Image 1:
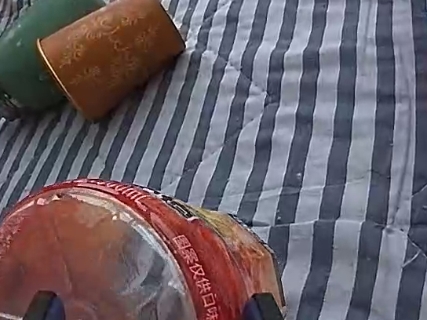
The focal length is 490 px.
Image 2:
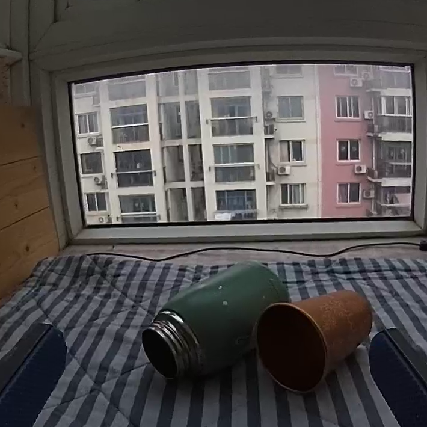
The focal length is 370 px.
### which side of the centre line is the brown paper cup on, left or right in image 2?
right

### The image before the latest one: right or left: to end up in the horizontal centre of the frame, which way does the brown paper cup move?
right

